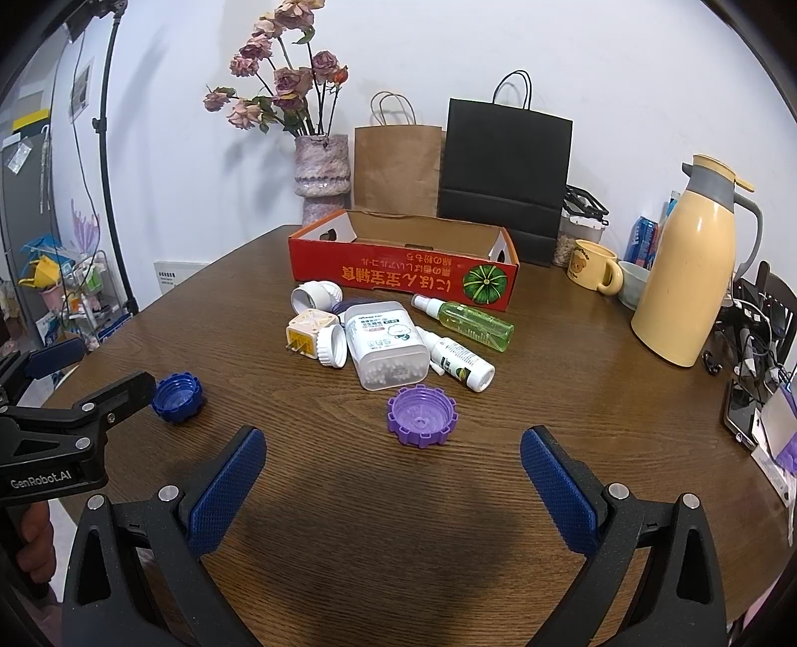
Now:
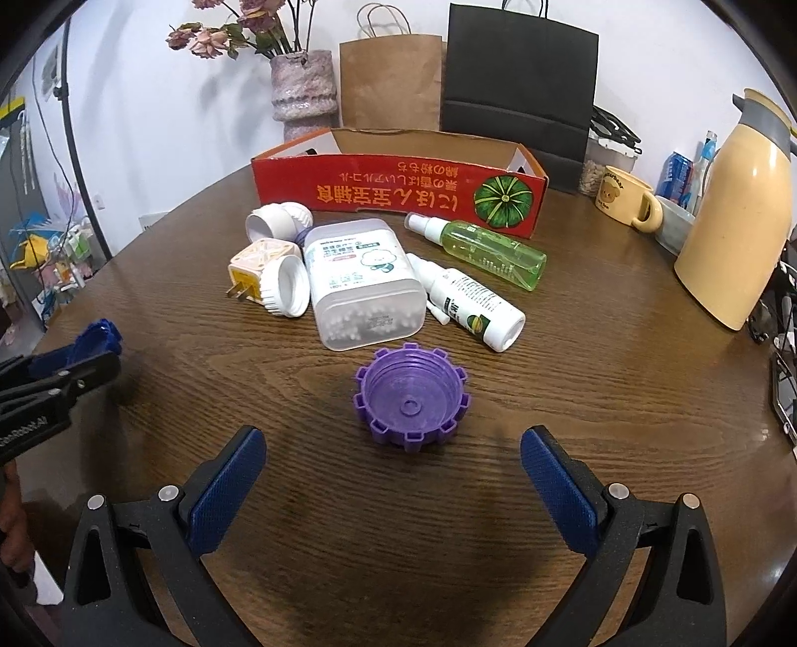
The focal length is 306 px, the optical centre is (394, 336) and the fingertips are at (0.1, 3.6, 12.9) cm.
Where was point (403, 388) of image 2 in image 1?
[415, 413]
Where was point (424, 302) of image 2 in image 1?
[428, 360]
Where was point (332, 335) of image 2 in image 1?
[368, 380]
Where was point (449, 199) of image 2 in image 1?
[444, 283]
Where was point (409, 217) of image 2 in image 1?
[414, 298]
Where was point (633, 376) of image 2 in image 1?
[578, 406]
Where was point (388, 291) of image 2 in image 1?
[406, 352]
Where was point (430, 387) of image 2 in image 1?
[432, 412]
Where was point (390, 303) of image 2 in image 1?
[407, 360]
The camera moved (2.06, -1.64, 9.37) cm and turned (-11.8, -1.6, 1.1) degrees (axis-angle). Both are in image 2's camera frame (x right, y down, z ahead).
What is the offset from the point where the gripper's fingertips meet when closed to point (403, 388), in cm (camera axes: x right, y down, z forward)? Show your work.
In image 1: (415, 413)
Lens distortion: small
With the camera's turn undone = (415, 413) rotated by (11.8, 1.6, -1.1) degrees = (424, 348)
Disparity in y = 348 - 388 = -40 px
Pixels from centre = 348 - 336 = 12 px
Depth = (focal length * move down - pixels from centre * move ahead) / disparity = (306 * (-1.64) - 12 * 9.37) / (-40) = (-501.84 - 112.44) / (-40) = -614.28 / (-40) = 15.4 cm
Right of the camera = (x - centre x) * depth / focal length = (403 - 394) * 15.4 / 306 = 0.5 cm
Down from the camera = (y - centre y) * depth / focal length = (388 - 336) * 15.4 / 306 = 2.6 cm
From the fingertips = (right, down, depth) - fingertips = (0.5, 2.6, 15.4) - (0.1, 3.6, 12.9) = (0.4, -1.0, 2.5) cm
Would closing now pinch that exact spot? no
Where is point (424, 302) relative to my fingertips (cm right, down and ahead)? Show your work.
In image 1: (428, 360)
Lens distortion: small
With the camera's turn undone = (428, 360) rotated by (11.8, 1.6, -1.1) degrees = (437, 296)
Disparity in x = 437 - 424 = 13 px
Pixels from centre = 437 - 394 = 43 px
Depth = (focal length * move right - pixels from centre * move ahead) / disparity = (306 * 2.06 - 43 * 9.37) / 13 = (630.36 - 402.91) / 13 = 227.45 / 13 = 17.5 cm
Right of the camera = (x - centre x) * depth / focal length = (424 - 394) * 17.5 / 306 = 1.7 cm
Down from the camera = (y - centre y) * depth / focal length = (302 - 336) * 17.5 / 306 = -1.9 cm
From the fingertips = (right, down, depth) - fingertips = (1.7, -1.9, 17.5) - (0.1, 3.6, 12.9) = (1.6, -5.5, 4.6) cm
Would closing now pinch that exact spot? no
